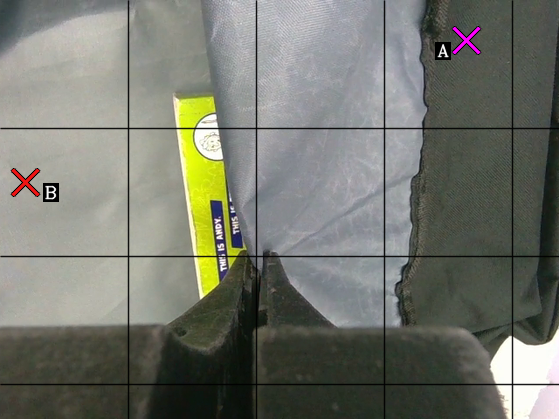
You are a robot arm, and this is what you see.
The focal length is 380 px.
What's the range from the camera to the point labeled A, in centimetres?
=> ~21.4 cm.
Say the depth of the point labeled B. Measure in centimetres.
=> ~19.0 cm.
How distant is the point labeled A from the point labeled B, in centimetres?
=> ~25.0 cm.
